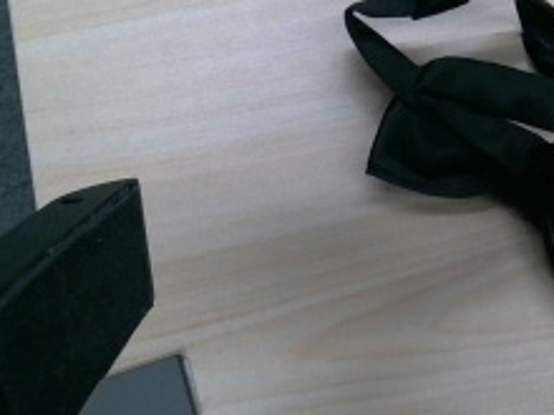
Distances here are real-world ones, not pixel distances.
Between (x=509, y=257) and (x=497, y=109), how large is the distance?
0.050m

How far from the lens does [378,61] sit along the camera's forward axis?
6.32 inches

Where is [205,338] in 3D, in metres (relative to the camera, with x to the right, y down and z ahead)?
(-0.021, 0.040, 0.175)

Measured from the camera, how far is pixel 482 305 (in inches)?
6.50

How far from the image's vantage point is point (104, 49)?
0.636 ft

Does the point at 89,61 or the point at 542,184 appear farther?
the point at 89,61

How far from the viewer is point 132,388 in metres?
0.174

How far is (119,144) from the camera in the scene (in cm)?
18.8

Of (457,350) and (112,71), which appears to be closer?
(457,350)

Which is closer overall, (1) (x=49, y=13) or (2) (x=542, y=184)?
(2) (x=542, y=184)

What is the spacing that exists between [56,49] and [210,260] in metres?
0.088

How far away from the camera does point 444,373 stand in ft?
0.537

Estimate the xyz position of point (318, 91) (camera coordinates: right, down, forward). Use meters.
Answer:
(0.014, -0.039, 0.183)

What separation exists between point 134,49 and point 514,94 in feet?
0.408

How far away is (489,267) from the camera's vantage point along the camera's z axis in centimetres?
16.7

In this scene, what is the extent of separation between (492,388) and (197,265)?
100 mm

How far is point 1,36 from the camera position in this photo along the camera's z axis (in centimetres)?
94.1

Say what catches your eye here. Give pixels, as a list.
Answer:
- bow tie (525,149)
